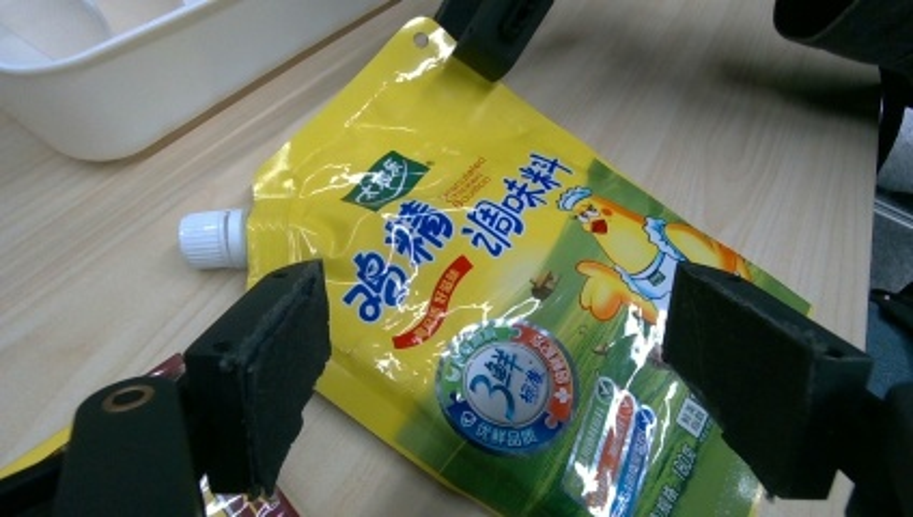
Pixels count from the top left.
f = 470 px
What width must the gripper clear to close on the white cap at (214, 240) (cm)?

2.1 centimetres

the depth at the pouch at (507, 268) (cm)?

16.2 centimetres

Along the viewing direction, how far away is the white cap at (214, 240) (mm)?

157 millimetres

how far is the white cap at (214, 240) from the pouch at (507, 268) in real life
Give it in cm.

10.0 centimetres

